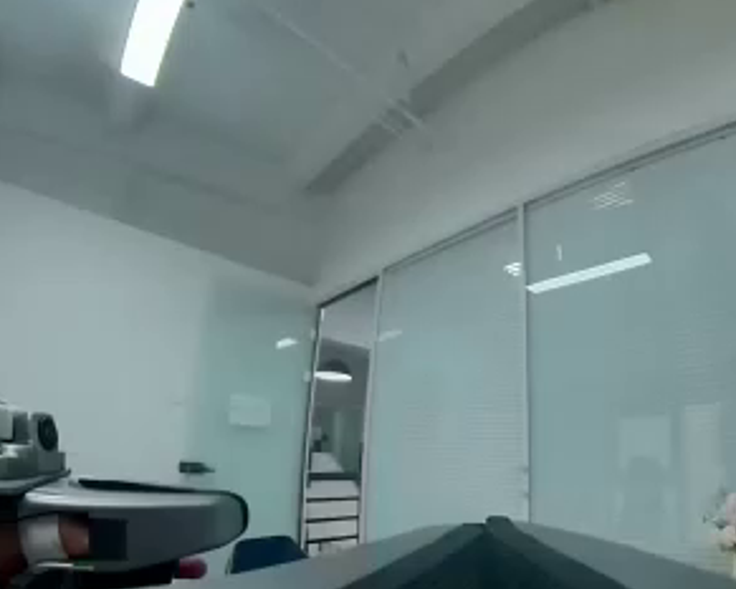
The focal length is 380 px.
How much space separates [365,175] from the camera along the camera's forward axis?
3.309 metres

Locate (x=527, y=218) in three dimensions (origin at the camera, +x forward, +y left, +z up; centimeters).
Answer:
(167.3, -72.4, 37.0)

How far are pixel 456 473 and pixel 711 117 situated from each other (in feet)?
6.038

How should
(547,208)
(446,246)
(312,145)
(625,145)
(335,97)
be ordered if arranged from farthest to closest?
(312,145) → (335,97) → (446,246) → (547,208) → (625,145)

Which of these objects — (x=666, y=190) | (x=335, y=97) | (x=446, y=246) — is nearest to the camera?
(x=666, y=190)

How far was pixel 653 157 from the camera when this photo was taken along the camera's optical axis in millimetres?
1196

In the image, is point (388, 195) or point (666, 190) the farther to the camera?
point (388, 195)

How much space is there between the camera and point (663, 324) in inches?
39.41

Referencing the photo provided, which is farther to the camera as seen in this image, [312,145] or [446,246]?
[312,145]

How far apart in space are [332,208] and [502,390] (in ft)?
8.612

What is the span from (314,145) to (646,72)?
2407 millimetres

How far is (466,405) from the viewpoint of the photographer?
5.370 ft

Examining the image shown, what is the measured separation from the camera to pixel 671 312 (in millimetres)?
989

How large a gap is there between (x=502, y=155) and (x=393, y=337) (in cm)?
120.3

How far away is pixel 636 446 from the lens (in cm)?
95.8

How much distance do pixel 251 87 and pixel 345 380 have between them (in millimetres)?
2219

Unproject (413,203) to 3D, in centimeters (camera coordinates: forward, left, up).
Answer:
(251.7, -28.3, 60.1)

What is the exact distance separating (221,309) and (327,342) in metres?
0.853

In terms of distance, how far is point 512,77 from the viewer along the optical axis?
6.857 feet

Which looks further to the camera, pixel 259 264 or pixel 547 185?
pixel 259 264

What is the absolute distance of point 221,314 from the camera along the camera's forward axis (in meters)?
2.892

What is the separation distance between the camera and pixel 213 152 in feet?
10.539

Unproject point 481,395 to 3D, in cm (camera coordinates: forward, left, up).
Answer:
(157.8, -48.3, -44.3)
